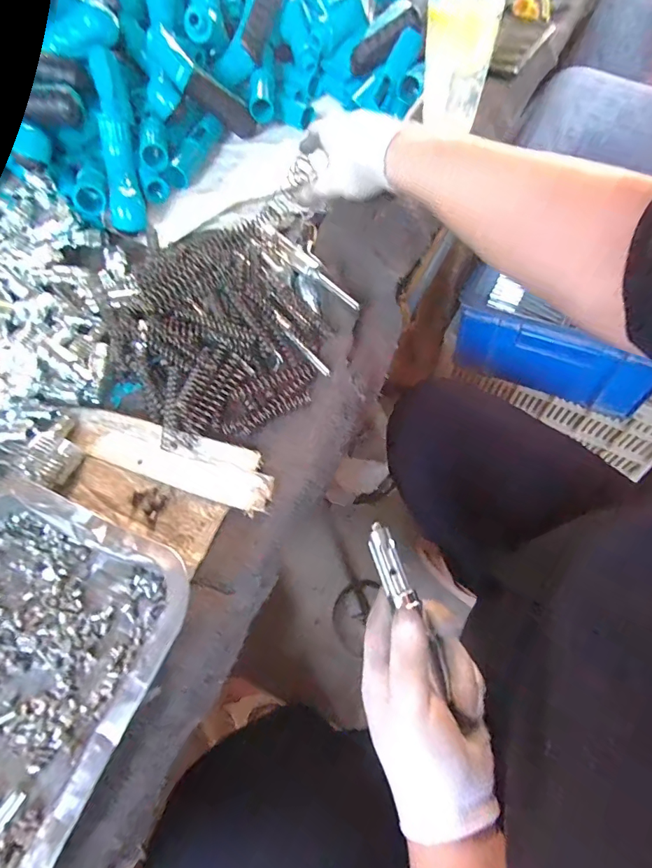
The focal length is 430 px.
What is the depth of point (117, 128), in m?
0.469
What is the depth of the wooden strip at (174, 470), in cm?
33.5
